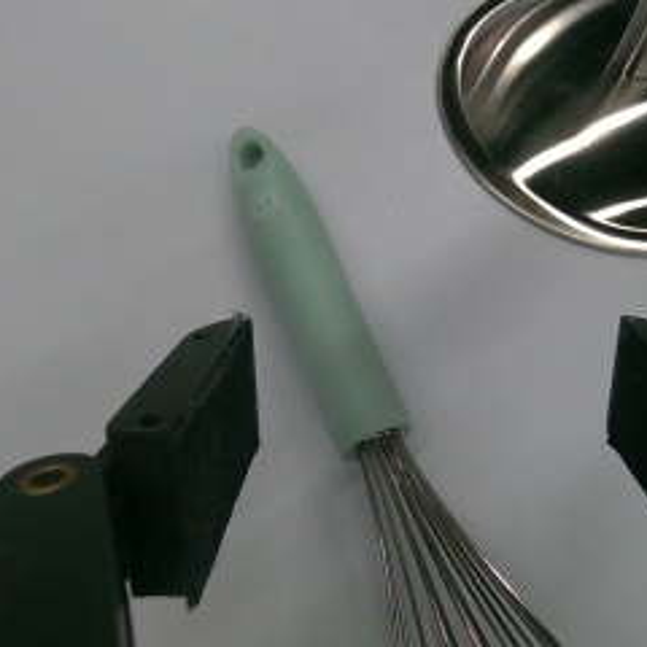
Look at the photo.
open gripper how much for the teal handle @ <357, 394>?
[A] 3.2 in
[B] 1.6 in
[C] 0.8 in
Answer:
[C]
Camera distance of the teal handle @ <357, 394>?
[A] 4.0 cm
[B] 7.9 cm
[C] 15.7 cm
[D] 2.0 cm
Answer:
[C]
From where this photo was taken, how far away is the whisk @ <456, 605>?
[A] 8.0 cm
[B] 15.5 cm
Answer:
[B]
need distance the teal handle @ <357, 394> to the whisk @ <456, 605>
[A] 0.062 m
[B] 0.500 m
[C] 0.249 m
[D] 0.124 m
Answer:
[A]
